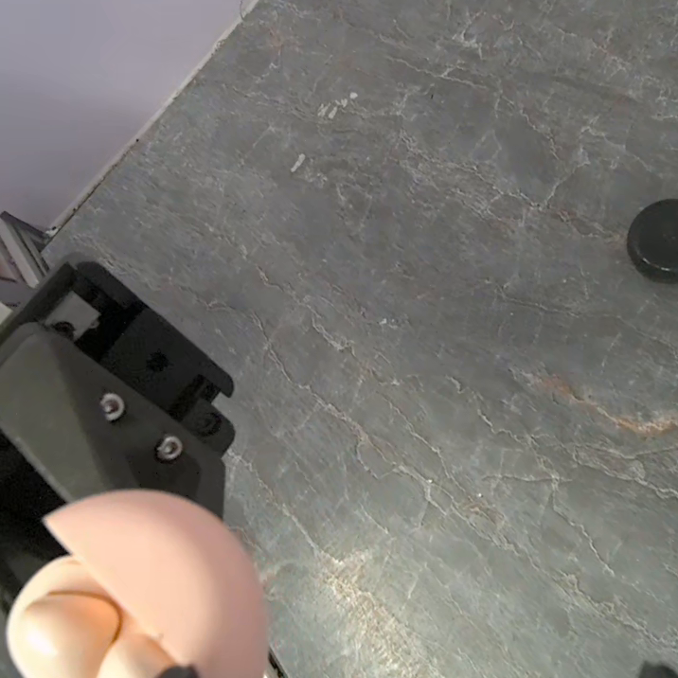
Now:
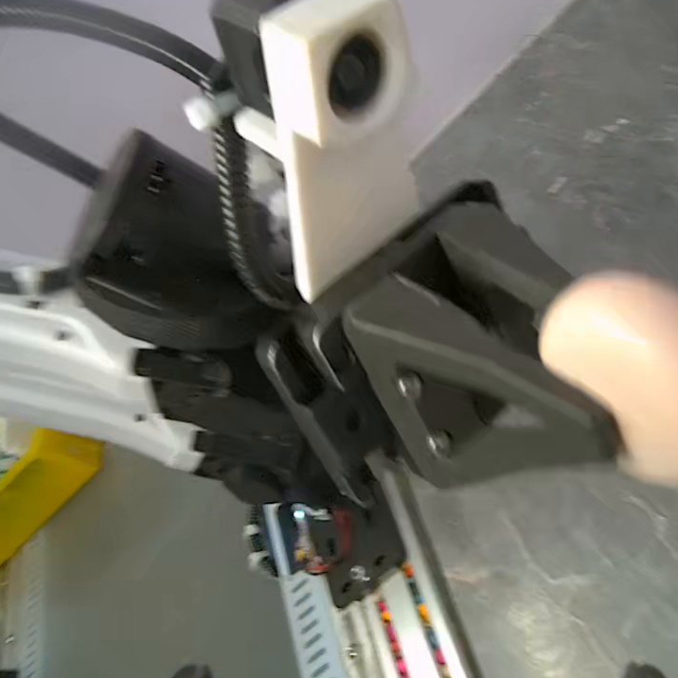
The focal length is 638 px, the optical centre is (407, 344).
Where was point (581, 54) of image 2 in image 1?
[305, 23]
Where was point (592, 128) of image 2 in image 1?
[324, 102]
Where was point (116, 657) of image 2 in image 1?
out of view
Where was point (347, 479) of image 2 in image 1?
moved
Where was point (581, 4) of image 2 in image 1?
out of view
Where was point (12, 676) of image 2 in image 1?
out of view
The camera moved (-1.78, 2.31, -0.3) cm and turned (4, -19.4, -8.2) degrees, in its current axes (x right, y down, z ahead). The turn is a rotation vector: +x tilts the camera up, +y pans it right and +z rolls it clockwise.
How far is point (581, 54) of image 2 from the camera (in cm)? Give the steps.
Match in image 1: (305, 23)
Lens distortion: small, but non-square pixels can throw off triangulation
Estimated depth ≈ 57.7 cm
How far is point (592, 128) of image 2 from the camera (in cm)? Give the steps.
Match in image 1: (324, 102)
Lens distortion: small, but non-square pixels can throw off triangulation
Estimated depth ≈ 53.5 cm
